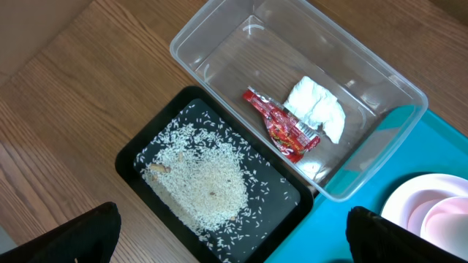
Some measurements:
Is the red wrapper seen at (295,138) less than 120 millimeters away from the gripper tips or not? Answer yes or no. -> No
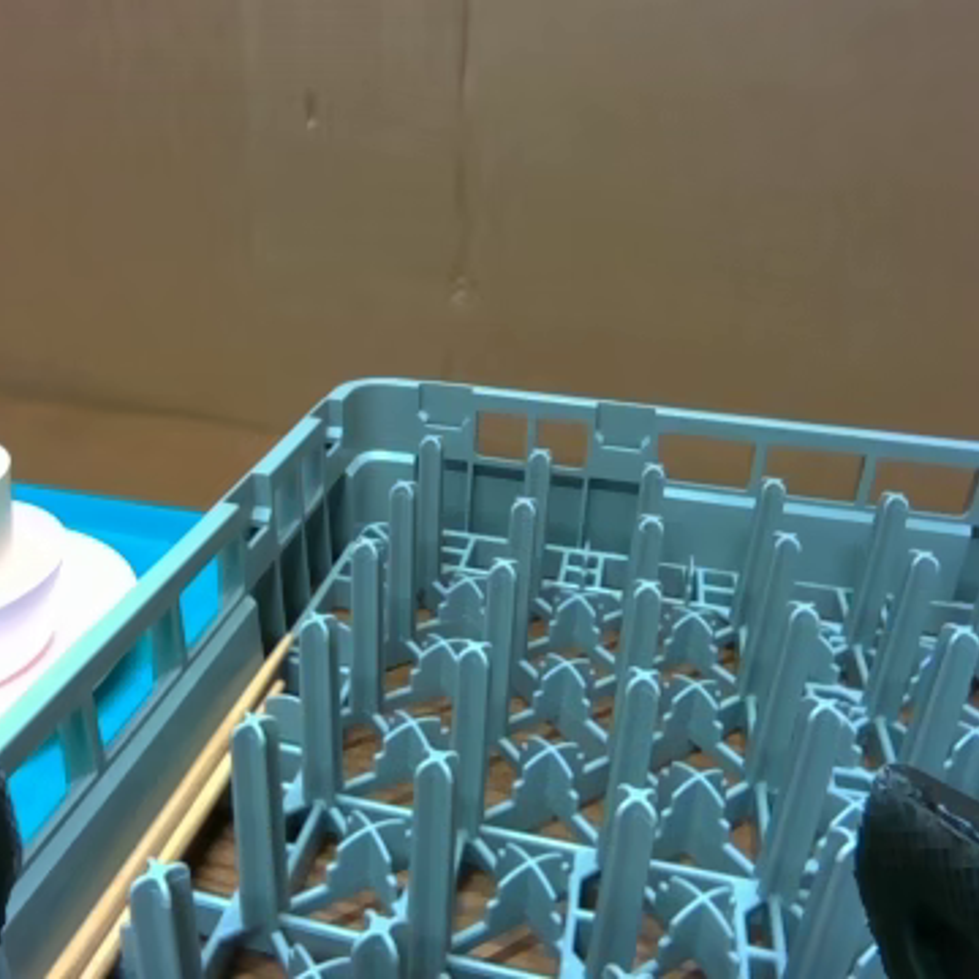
Is the thin pale wooden stick seen at (99,928) less than 400 millimeters away from the gripper tips or not? Answer yes or no. -> Yes
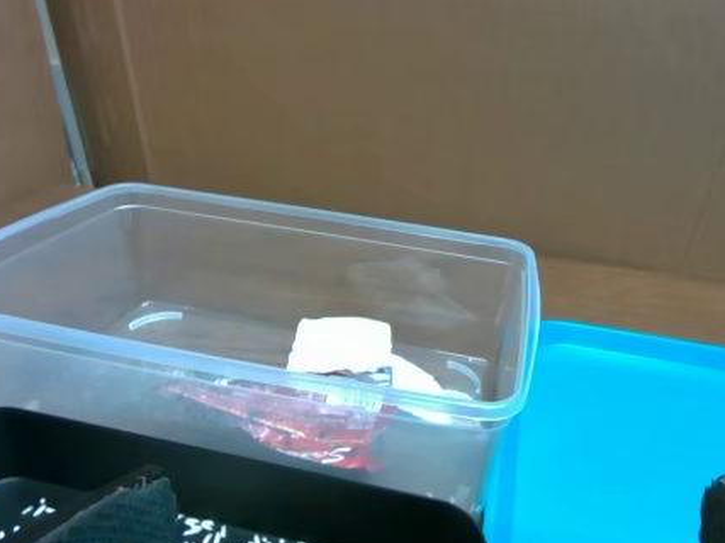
Is the black tray seen at (7,455) less than 220 millimeters away from the gripper tips or not? Answer yes or no. -> No
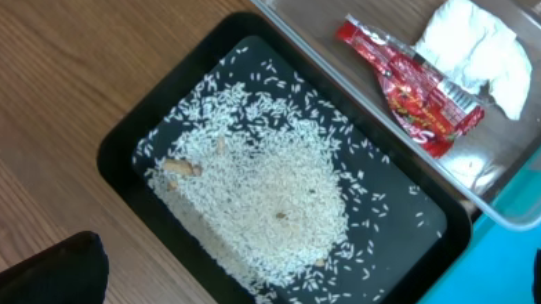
Is the white napkin seen at (467,44) less than 630 millimeters away from the gripper tips or not? Answer yes or no. -> Yes
